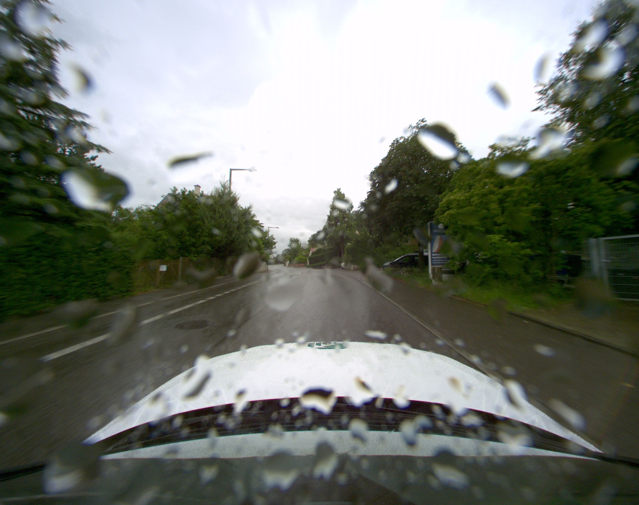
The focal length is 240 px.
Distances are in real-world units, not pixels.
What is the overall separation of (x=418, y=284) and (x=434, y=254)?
1984 millimetres

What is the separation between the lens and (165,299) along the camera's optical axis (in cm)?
795

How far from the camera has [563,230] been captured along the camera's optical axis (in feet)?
28.3

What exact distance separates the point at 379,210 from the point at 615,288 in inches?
467

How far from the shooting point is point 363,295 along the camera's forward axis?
8.51 metres

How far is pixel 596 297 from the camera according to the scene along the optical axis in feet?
20.9

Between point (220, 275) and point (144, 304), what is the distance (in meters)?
8.91

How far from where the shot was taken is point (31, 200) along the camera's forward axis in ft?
18.2

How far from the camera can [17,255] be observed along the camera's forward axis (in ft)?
17.6

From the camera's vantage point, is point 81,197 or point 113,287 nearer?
point 81,197

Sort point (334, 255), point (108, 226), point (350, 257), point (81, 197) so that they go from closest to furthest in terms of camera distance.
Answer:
point (81, 197) < point (108, 226) < point (350, 257) < point (334, 255)

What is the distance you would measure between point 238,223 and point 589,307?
1498 cm

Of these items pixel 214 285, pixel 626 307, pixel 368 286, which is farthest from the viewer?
pixel 214 285

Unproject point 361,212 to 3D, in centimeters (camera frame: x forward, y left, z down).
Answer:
(1803, -281, -283)

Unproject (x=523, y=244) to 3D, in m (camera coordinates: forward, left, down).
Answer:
(7.75, -6.47, -0.20)

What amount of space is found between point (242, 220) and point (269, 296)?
814 cm

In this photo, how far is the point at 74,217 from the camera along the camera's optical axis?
7107mm

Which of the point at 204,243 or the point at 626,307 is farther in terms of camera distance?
the point at 204,243

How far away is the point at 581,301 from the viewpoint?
6.27m

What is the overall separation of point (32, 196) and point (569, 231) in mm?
16528

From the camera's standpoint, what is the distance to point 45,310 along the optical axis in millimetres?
5932

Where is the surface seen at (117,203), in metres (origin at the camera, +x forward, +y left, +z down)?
(23.98, 20.72, -4.69)
